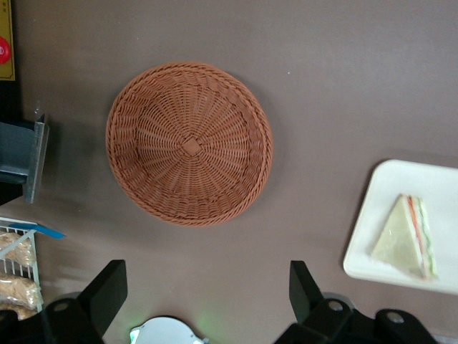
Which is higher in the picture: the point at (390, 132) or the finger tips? In the picture, the point at (390, 132) appears higher than the finger tips.
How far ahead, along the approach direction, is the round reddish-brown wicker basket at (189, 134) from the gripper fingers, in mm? Still 367 millimeters.
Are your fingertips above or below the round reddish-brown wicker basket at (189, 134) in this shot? In the shot, the fingertips are below the round reddish-brown wicker basket at (189, 134).
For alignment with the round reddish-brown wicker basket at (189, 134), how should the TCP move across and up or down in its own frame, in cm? It's 6.1 centimeters to the left and 6.9 centimeters up in the gripper's frame.
